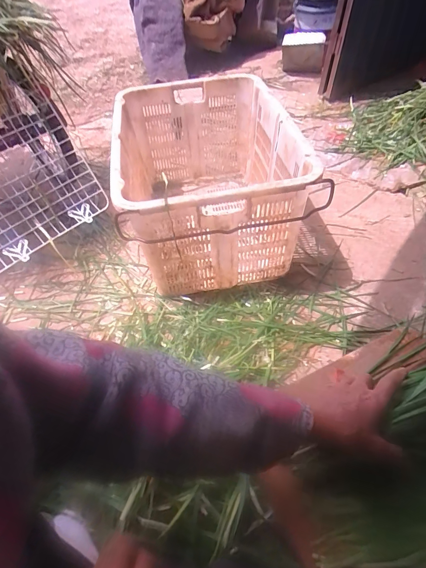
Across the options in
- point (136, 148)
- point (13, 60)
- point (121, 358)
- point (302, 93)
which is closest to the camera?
point (121, 358)

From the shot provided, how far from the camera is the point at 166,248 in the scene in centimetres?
87.2

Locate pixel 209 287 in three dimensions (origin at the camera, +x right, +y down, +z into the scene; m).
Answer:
(-0.009, 0.012, 1.043)

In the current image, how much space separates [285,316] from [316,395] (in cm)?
56.1

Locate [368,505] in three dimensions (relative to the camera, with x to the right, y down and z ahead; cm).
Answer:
(18.9, 27.0, 42.3)

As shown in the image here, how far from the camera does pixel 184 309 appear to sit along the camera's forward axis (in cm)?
101.1

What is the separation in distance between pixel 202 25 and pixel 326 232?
6.061 feet

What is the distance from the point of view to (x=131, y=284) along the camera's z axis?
3.633 feet

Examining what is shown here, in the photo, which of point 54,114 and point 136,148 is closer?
point 54,114

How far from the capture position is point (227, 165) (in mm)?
1533

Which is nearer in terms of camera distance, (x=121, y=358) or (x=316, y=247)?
(x=121, y=358)

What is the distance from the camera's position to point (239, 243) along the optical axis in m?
0.905

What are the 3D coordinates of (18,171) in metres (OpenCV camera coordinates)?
(-0.588, -0.340, 1.048)

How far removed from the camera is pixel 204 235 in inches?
33.61

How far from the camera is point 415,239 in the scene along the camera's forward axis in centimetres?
120.9

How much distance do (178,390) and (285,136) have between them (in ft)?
2.791

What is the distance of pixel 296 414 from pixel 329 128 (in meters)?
1.722

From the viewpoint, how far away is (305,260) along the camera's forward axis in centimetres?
114.7

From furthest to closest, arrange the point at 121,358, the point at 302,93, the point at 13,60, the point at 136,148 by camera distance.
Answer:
the point at 302,93, the point at 136,148, the point at 13,60, the point at 121,358

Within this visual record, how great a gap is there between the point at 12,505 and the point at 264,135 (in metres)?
1.205

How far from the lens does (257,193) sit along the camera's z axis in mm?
760

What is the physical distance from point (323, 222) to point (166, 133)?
0.686 meters

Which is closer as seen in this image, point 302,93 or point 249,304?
point 249,304
